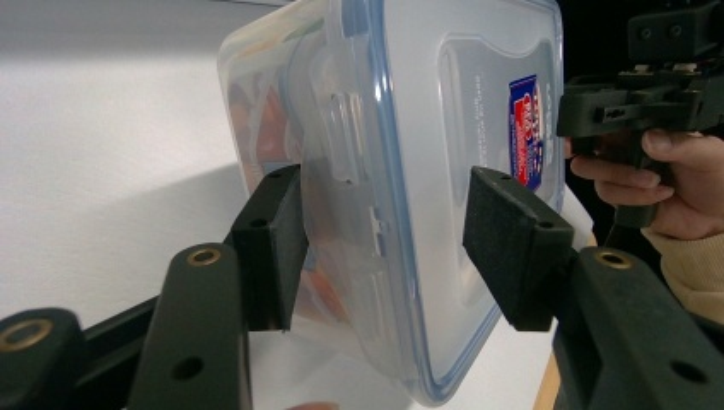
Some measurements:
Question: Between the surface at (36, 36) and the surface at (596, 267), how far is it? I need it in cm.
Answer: 20.5 cm

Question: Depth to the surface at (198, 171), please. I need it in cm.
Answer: 15.9 cm

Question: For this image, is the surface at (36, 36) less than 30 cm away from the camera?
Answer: yes

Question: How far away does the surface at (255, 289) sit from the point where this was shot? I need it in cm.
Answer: 8.2 cm

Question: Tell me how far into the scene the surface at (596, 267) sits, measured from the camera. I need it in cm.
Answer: 6.9 cm

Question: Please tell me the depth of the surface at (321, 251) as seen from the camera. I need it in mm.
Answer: 117 mm

